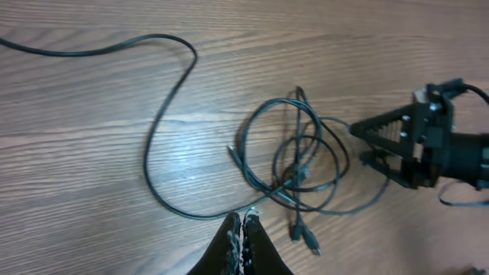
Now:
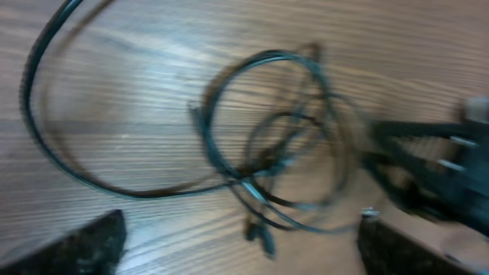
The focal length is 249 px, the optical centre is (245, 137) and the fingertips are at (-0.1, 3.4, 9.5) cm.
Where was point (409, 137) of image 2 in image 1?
[380, 127]
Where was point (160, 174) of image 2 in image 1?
[220, 199]
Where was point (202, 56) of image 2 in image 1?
[226, 117]
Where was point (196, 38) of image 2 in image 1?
[220, 107]
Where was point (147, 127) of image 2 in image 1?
[205, 169]
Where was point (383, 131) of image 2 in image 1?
[361, 128]
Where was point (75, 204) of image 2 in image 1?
[170, 229]
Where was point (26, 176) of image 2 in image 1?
[141, 214]
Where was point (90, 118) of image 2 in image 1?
[170, 170]
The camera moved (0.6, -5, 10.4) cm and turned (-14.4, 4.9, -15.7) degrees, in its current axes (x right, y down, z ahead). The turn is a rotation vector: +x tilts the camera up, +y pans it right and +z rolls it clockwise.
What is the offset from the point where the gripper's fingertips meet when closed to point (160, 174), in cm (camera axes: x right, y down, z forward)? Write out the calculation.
Match in image 1: (220, 199)
Lens distortion: small
Corrected for the turn = (220, 199) rotated by (14.4, -4.9, 15.7) degrees = (192, 125)
Parallax in y = 125 - 174 = -49 px
Pixels from centre = 125 - 137 = -12 px
Depth = (focal length · move down - pixels from centre · move ahead) / parallax = (249 · (-5) - (-12) · 10.4) / (-49) = (-1245 - (-124.8)) / (-49) = -1120.2 / (-49) = 22.9 cm
Right of the camera = (x - centre x) · depth / focal length = (160 - 245) · 22.9 / 249 = -7.8 cm
Down from the camera = (y - centre y) · depth / focal length = (174 - 137) · 22.9 / 249 = 3.4 cm
Offset = (right, down, depth) - fingertips = (-7.8, 3.4, 22.9) - (-0.1, 3.4, 9.5) = (-7.7, 0.0, 13.4) cm
If I closed now, would that point be between the fingertips? no
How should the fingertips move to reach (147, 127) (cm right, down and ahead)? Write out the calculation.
Match in image 1: (205, 169)
Lens distortion: small
Corrected for the turn = (205, 169) rotated by (14.4, -4.9, 15.7) degrees = (184, 92)
Parallax in x = 184 - 147 = 37 px
Pixels from centre = 184 - 245 = -61 px
Depth = (focal length · move right - pixels from centre · move ahead) / parallax = (249 · 0.6 - (-61) · 10.4) / 37 = (149.4 - (-634.4)) / 37 = 783.8 / 37 = 21.2 cm
Right of the camera = (x - centre x) · depth / focal length = (147 - 245) · 21.2 / 249 = -8.3 cm
Down from the camera = (y - centre y) · depth / focal length = (127 - 137) · 21.2 / 249 = -0.9 cm
Offset = (right, down, depth) - fingertips = (-8.3, -0.9, 21.2) - (-0.1, 3.4, 9.5) = (-8.2, -4.3, 11.7) cm
If I closed now, would that point be between the fingertips? no
